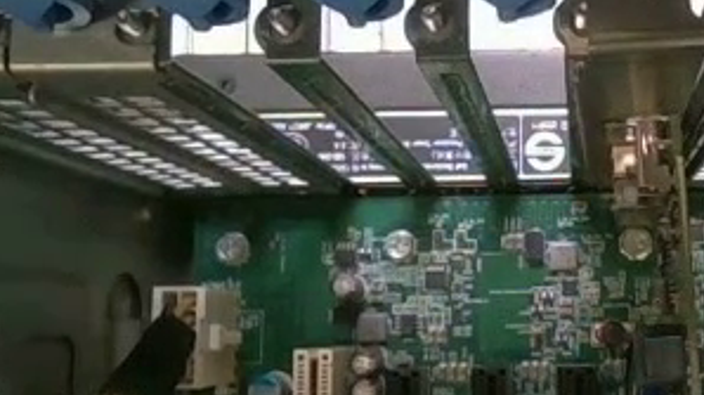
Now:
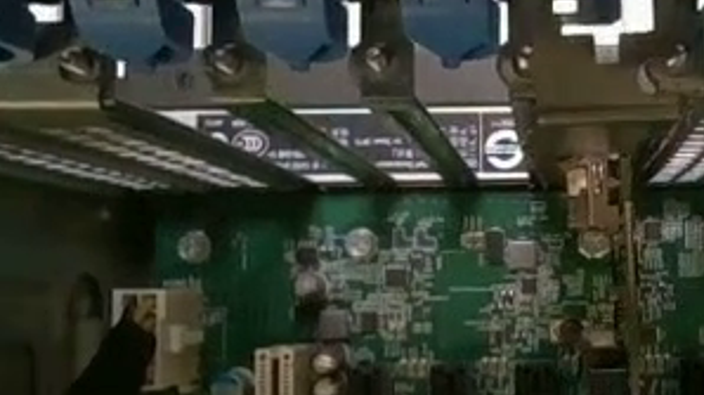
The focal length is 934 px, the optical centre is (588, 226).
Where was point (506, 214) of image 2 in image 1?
[547, 215]
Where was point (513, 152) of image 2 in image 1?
[554, 153]
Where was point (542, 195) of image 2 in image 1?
[582, 196]
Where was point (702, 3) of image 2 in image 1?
out of view
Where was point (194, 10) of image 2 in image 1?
out of view
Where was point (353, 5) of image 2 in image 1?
out of view
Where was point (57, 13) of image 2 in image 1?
out of view
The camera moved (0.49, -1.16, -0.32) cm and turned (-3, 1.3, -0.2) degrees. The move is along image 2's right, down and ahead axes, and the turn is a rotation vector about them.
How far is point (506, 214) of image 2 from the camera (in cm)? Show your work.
In image 1: (547, 215)
Lens distortion: small
Corrected for the turn = (547, 215) rotated by (3, -1.3, 0.2) degrees = (526, 166)
Parallax in y = 166 − 214 = -48 px
Pixels from centre = 166 − 226 = -60 px
Depth = (focal length × move down − pixels from centre × move ahead) ÷ parallax = (934 × (-1.16) − (-60) × (-0.32)) ÷ (-48) = (-1083.44 − 19.2) ÷ (-48) = -1102.64 ÷ (-48) = 23.0 cm
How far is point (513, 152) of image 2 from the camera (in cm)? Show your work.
In image 1: (554, 153)
Lens distortion: small
Corrected for the turn = (554, 153) rotated by (3, -1.3, 0.2) degrees = (533, 103)
Parallax in y = 103 − 152 = -49 px
Pixels from centre = 103 − 226 = -123 px
Depth = (focal length × move down − pixels from centre × move ahead) ÷ parallax = (934 × (-1.16) − (-123) × (-0.32)) ÷ (-49) = (-1083.44 − 39.36) ÷ (-49) = -1122.8 ÷ (-49) = 22.9 cm
